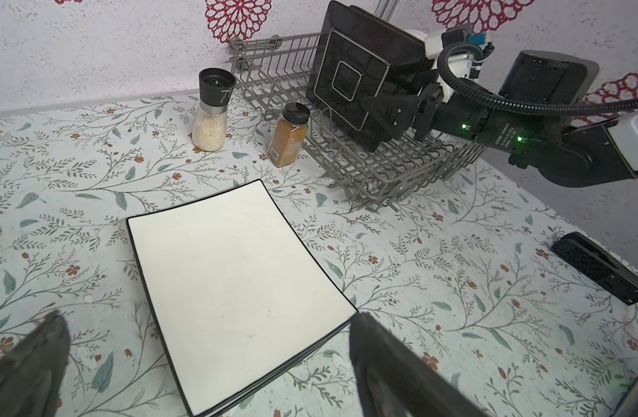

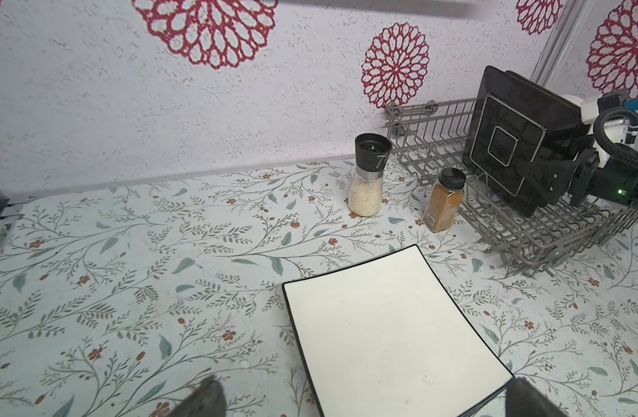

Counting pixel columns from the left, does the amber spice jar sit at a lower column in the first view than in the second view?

yes

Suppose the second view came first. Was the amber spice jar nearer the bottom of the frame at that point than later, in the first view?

yes

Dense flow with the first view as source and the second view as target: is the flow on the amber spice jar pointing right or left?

right

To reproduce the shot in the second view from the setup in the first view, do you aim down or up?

up

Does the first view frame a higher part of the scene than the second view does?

no

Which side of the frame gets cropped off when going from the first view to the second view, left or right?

right

